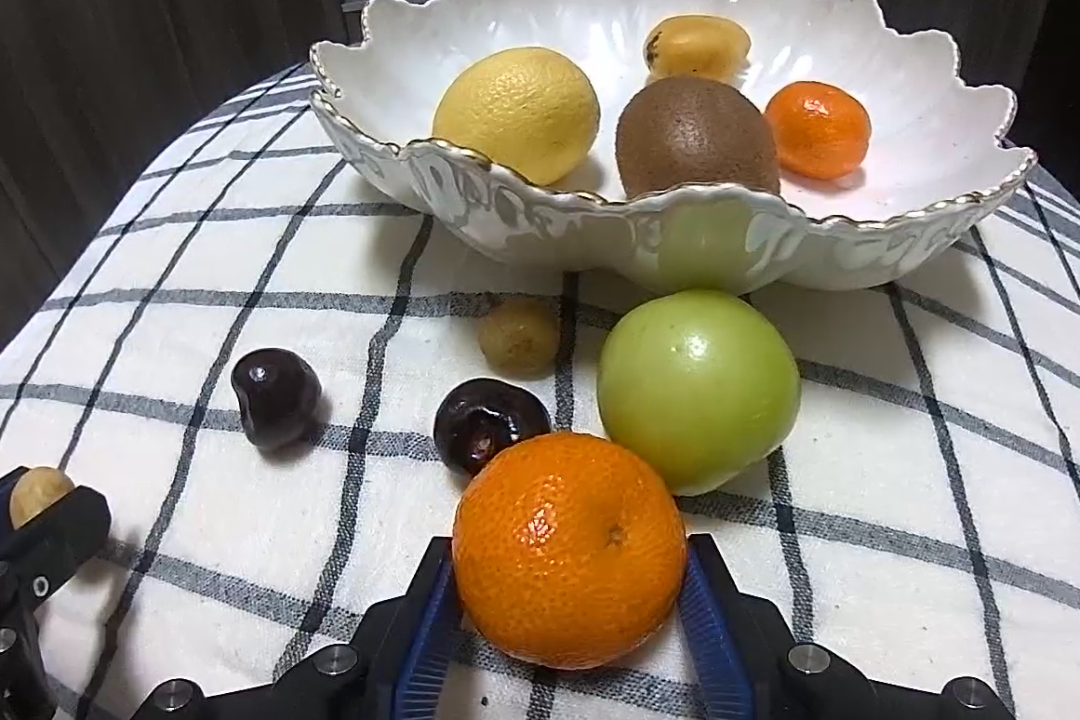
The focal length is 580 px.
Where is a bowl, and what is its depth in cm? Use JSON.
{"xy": [653, 244], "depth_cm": 12.4}
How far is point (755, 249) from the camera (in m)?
0.12
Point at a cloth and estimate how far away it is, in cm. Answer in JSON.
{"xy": [933, 458], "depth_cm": 14.8}
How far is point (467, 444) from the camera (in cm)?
13.3
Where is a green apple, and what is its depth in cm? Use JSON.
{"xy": [700, 388], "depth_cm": 11.7}
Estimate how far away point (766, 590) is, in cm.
12.8
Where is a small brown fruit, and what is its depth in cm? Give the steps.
Position in the image: (519, 337)
Edges: (476, 338), (561, 338)
Size in the image = 561 - 476 = 85 px
Physical size ≈ 2.4 cm
Depth = focal length * physical size / size in the image = 580 * 2.4 / 85 = 16.4 cm
